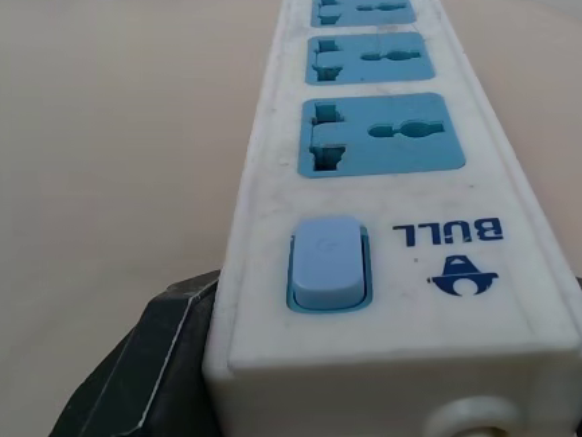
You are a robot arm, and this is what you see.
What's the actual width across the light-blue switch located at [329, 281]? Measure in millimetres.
around 10 mm

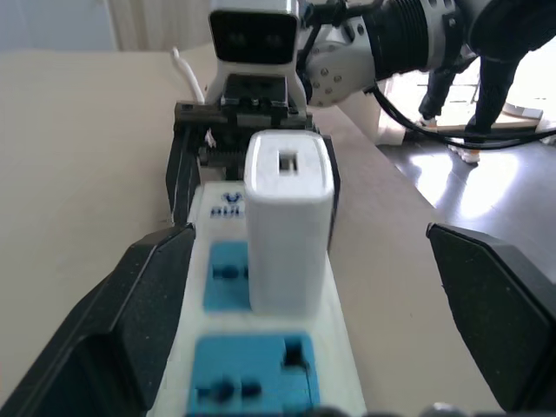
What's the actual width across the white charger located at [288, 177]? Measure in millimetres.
around 24 mm

